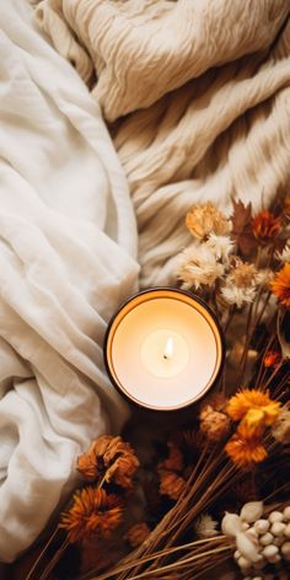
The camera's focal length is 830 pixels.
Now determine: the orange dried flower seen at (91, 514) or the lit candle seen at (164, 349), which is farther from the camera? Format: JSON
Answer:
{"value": "lit candle"}
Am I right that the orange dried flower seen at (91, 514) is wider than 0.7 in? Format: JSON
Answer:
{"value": true}
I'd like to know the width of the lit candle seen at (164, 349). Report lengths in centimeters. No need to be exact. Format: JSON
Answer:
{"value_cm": 8}
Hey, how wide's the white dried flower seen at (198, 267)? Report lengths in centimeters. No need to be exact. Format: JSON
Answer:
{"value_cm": 3}
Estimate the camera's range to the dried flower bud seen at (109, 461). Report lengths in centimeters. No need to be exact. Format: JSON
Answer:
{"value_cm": 53}
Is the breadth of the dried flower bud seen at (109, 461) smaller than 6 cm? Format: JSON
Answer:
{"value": true}
